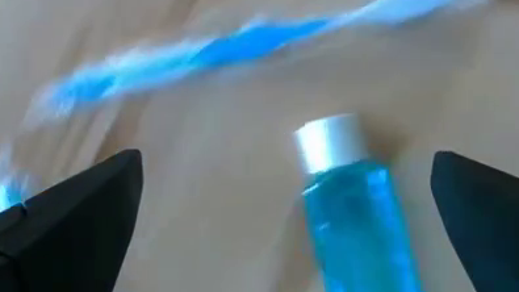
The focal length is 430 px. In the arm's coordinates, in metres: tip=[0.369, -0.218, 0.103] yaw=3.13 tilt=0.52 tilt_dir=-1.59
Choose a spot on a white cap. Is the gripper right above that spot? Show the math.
White cap: at (330, 141)
Going straight down, the gripper lands at: (267, 173)
Offset right in the picture ≈ 0.025 m
Offset up in the picture ≈ 0.012 m
Picture right, in the arm's axes = (cos(yaw), sin(yaw)) = (cos(3.13), sin(3.13)) = (-1.000, 0.012)
Picture up, in the arm's axes = (-sin(yaw), cos(yaw)) = (-0.012, -1.000)
Move = offset right · picture right + offset up · picture up = 0.025 · (-1.000, 0.012) + 0.012 · (-0.012, -1.000) = (-0.025, -0.012) m
Target = tip + move = (0.369, -0.218) + (-0.025, -0.012) = (0.344, -0.230) m
Distance to move = √((-0.025)² + (-0.012)²) = 0.028 m
Lined up (within 0.02 m)? 0.028 ≥ 0.02, so no
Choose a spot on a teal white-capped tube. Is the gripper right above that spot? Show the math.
Teal white-capped tube: at (354, 212)
Going straight down, the gripper lands at: (267, 173)
Offset right in the picture ≈ 0.034 m
Offset up in the picture ≈ -0.016 m
Picture right, in the arm's axes = (cos(yaw), sin(yaw)) = (cos(3.13), sin(3.13)) = (-1.000, 0.012)
Picture up, in the arm's axes = (-sin(yaw), cos(yaw)) = (-0.012, -1.000)
Move = offset right · picture right + offset up · picture up = 0.034 · (-1.000, 0.012) + (-0.016) · (-0.012, -1.000) = (-0.034, 0.016) m
Target = tip + move = (0.369, -0.218) + (-0.034, 0.016) = (0.335, -0.202) m
Distance to move = √((-0.034)² + 0.016²) = 0.038 m
Lined up (within 0.02 m)? 0.038 ≥ 0.02, so no
